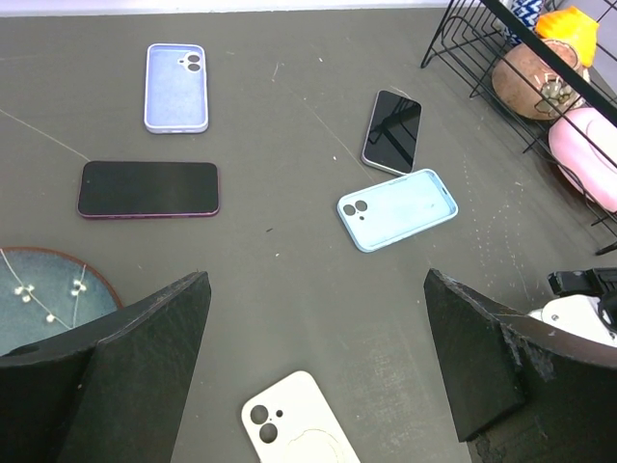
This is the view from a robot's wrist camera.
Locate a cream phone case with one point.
(289, 424)

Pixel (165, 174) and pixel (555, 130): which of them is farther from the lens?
Pixel (555, 130)

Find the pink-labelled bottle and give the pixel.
Can't see any pink-labelled bottle

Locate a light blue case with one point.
(398, 208)

